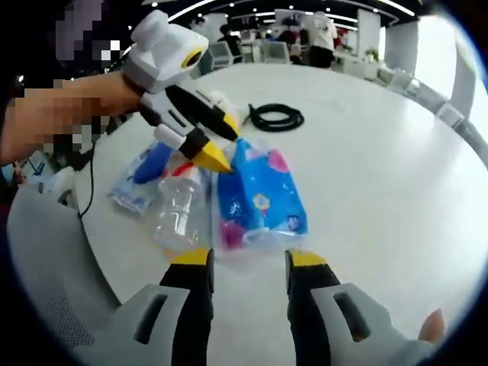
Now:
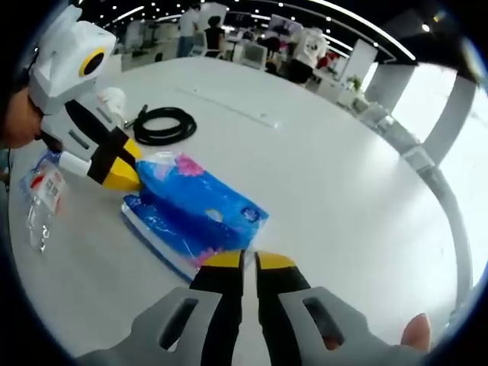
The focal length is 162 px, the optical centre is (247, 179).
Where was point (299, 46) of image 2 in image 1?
[311, 32]
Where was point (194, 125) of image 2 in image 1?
[302, 118]
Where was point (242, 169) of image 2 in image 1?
[352, 138]
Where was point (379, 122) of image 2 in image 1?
[407, 88]
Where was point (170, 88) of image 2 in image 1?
[248, 92]
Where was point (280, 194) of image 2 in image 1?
[379, 149]
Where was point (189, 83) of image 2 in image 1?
[259, 86]
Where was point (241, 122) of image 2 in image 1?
[328, 108]
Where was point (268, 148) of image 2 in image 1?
[356, 123]
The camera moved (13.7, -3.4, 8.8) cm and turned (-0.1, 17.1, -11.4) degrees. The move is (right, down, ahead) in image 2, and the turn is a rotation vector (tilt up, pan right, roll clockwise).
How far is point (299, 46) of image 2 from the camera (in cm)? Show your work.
Match in image 1: (311, 32)
Lens distortion: too large to triangulate
Estimated depth ≈ 164.8 cm
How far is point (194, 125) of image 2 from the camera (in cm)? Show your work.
Match in image 1: (302, 118)
Lens distortion: too large to triangulate
Estimated depth ≈ 25.2 cm
